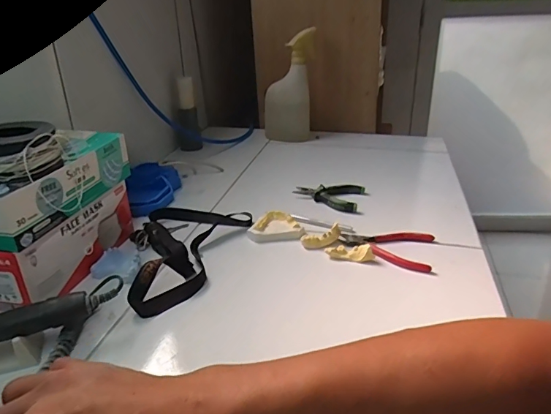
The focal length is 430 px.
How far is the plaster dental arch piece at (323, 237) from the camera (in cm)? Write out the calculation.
Edge pixels: (301, 244), (340, 230)
True size across the line of sight ≈ 5.6 cm
Size in the image = √((340 − 301)² + (244 − 230)²) = 41 px
Depth = focal length × true size ÷ size in the image = 430 × 5.6 ÷ 41 = 58.7 cm
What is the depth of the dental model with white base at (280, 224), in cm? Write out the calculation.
Edge pixels: (247, 234), (304, 229)
True size across the line of sight ≈ 8.2 cm
Size in the image = √((304 − 247)² + (234 − 229)²) = 57 px
Depth = focal length × true size ÷ size in the image = 430 × 8.2 ÷ 57 = 61.9 cm
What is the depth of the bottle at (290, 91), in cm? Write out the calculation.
Edge pixels: (299, 31), (293, 142)
True size across the line of sight ≈ 25.1 cm
Size in the image = √((299 − 293)² + (142 − 31)²) = 111 px
Depth = focal length × true size ÷ size in the image = 430 × 25.1 ÷ 111 = 97.2 cm
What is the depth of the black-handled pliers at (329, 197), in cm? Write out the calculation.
Edge pixels: (296, 187), (364, 194)
True size across the line of sight ≈ 11.4 cm
Size in the image = √((364 − 296)² + (194 − 187)²) = 68 px
Depth = focal length × true size ÷ size in the image = 430 × 11.4 ÷ 68 = 72.1 cm
